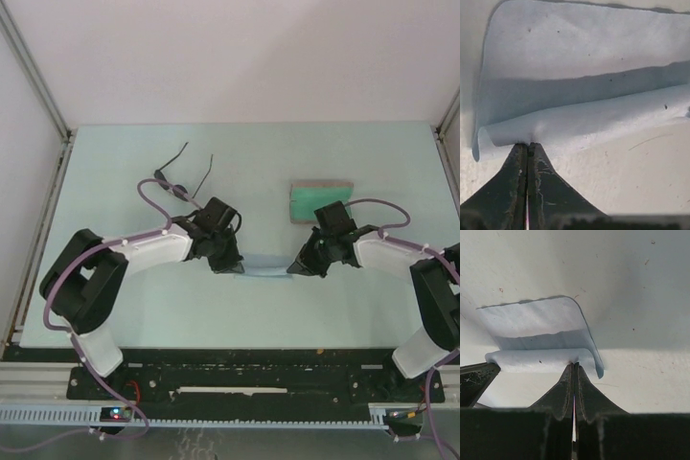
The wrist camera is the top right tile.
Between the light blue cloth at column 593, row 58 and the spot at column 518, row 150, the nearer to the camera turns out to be the spot at column 518, row 150.
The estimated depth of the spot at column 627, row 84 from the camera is 19.4 centimeters.
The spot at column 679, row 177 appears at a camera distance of 29.5 centimeters.
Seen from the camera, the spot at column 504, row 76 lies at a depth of 14.7 centimeters.
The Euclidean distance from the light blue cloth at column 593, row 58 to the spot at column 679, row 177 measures 16.6 centimeters.
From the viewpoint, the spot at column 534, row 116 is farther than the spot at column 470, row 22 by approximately 3.6 centimeters.
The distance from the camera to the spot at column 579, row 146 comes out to 17.9 centimeters.
